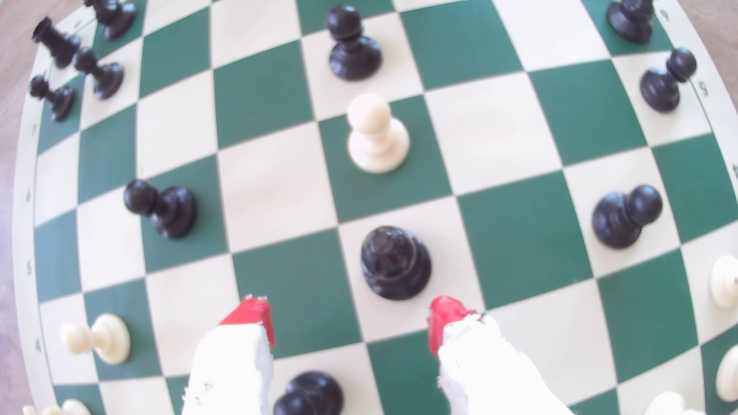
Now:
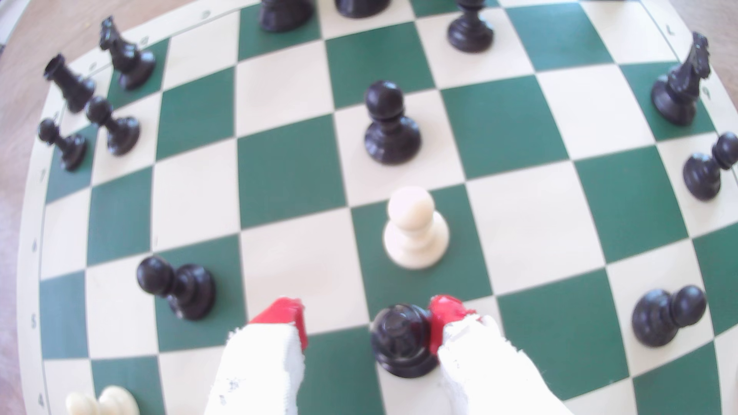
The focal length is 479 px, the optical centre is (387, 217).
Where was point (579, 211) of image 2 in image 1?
[534, 117]
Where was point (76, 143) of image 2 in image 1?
[65, 94]
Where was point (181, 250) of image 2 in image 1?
[164, 175]
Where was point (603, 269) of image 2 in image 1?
[560, 171]
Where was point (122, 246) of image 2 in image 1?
[109, 181]
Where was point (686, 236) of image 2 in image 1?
[645, 145]
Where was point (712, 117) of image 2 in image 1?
[669, 36]
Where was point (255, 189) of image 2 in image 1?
[230, 112]
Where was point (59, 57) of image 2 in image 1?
[46, 20]
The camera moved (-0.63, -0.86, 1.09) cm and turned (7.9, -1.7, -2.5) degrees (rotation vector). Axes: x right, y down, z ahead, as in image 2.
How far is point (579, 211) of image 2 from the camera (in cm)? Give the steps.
Same point in image 1: (534, 117)
Lens distortion: too large to triangulate
Depth ≈ 14.0 cm
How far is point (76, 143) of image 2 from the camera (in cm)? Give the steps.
Same point in image 1: (65, 94)
Lens distortion: too large to triangulate
Depth ≈ 17.1 cm
